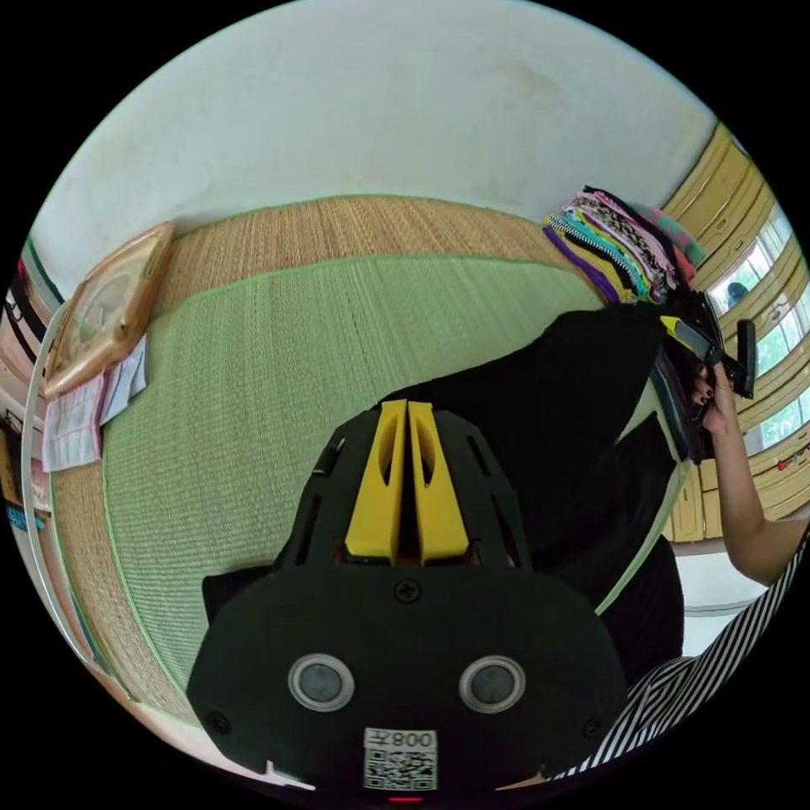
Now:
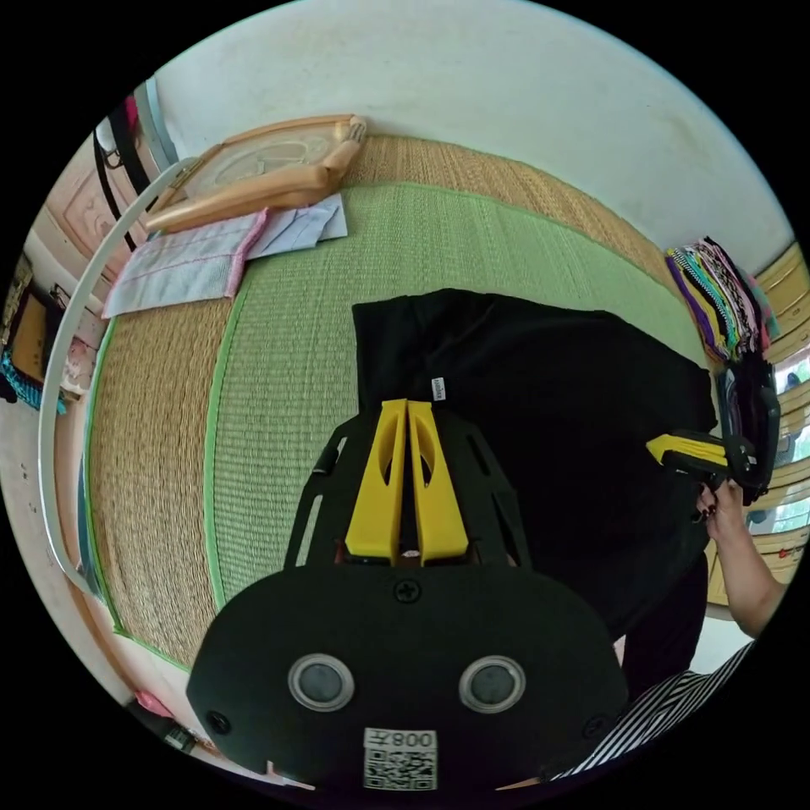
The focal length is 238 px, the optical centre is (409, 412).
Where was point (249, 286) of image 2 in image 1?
[106, 449]
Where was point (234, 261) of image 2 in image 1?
[93, 430]
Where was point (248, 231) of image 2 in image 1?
[96, 398]
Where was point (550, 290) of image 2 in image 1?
[318, 362]
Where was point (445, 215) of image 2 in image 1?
[218, 323]
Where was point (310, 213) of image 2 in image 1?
[128, 366]
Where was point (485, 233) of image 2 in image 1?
[251, 326]
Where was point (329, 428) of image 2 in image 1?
[163, 553]
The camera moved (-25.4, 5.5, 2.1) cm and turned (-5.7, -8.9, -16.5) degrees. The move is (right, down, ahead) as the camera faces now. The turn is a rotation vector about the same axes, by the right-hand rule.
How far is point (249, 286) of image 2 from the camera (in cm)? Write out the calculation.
Match in image 1: (106, 449)
Lens distortion: too large to triangulate
Depth ≈ 22.8 cm
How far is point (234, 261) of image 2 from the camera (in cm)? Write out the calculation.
Match in image 1: (93, 430)
Lens distortion: too large to triangulate
Depth ≈ 21.2 cm
